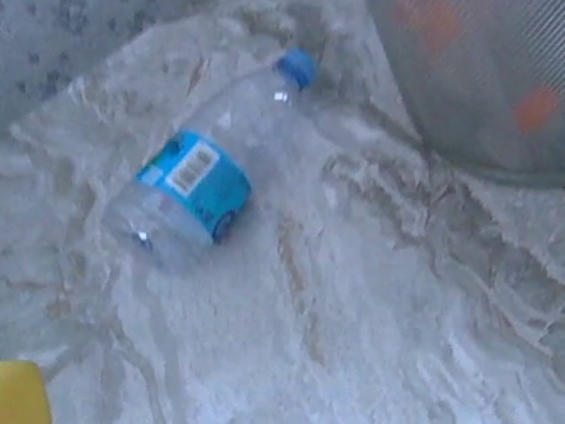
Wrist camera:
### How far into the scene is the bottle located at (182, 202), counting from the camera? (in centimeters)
I'd estimate 43.4 centimeters.

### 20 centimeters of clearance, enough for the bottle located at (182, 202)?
Yes.

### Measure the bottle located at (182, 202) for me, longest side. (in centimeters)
About 20.0 centimeters, I think.

